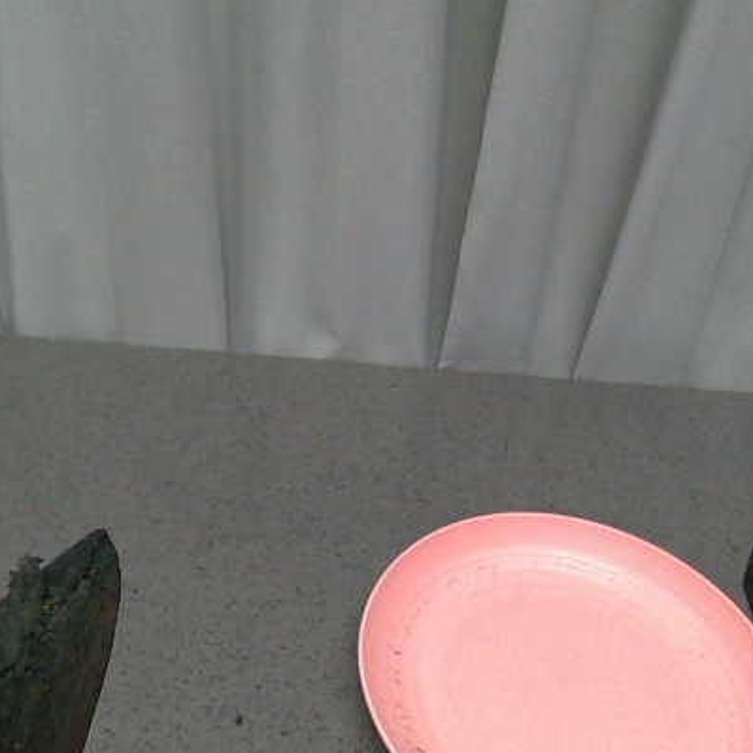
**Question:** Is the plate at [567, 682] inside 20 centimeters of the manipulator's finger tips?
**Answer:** no

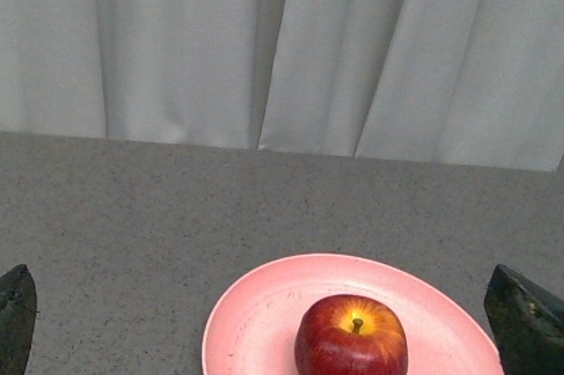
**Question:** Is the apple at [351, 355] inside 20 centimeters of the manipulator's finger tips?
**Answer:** no

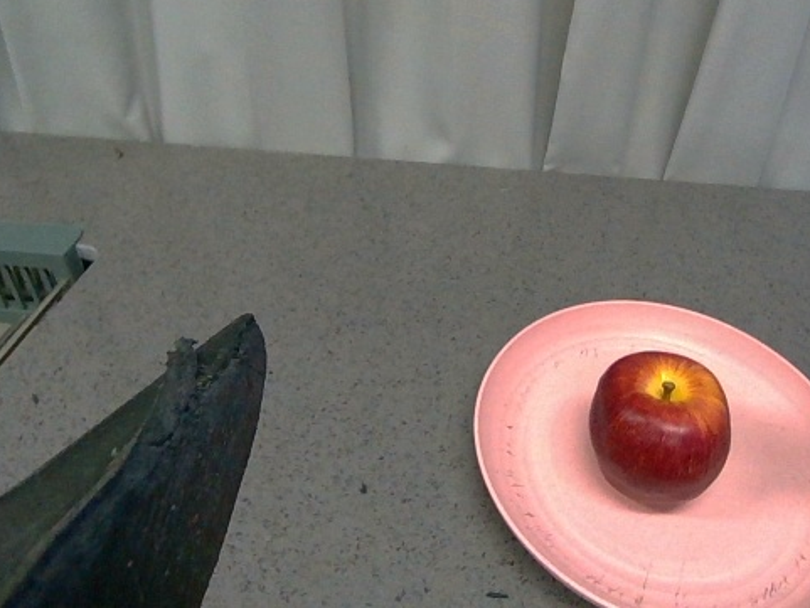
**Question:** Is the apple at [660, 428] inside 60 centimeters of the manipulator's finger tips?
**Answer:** yes

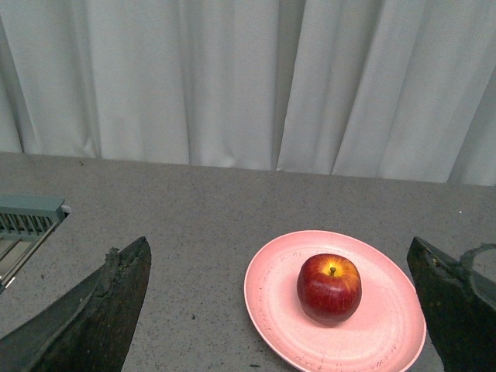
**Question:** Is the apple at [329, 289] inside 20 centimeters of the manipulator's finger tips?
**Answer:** no

